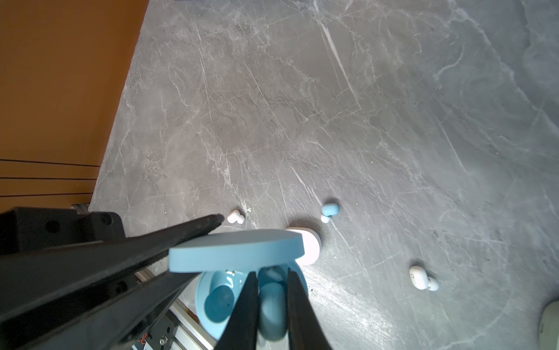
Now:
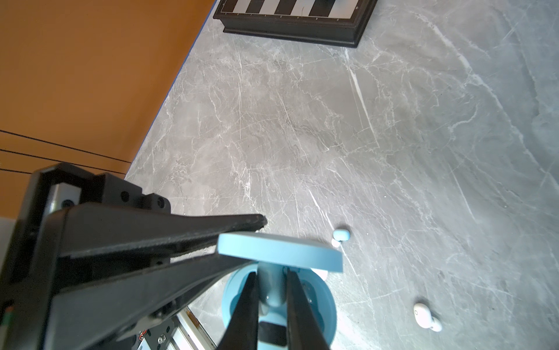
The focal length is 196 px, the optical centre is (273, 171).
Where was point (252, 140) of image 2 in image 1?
[225, 122]
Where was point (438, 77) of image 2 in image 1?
[419, 18]
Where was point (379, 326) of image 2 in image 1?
[377, 294]
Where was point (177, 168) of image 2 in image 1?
[149, 165]
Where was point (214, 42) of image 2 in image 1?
[165, 13]
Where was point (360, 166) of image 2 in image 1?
[343, 133]
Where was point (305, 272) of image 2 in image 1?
moved
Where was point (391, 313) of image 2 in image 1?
[388, 279]
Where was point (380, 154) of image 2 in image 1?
[363, 116]
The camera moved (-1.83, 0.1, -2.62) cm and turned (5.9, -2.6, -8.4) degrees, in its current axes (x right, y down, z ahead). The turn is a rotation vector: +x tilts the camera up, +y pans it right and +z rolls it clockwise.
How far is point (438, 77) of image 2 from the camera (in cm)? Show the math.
Same point in image 1: (419, 18)
Lens distortion: small, but non-square pixels can throw off triangulation
Estimated depth ≈ 26.5 cm
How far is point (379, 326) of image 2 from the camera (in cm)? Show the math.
Same point in image 1: (377, 294)
Lens distortion: small, but non-square pixels can throw off triangulation
Estimated depth ≈ 23.7 cm
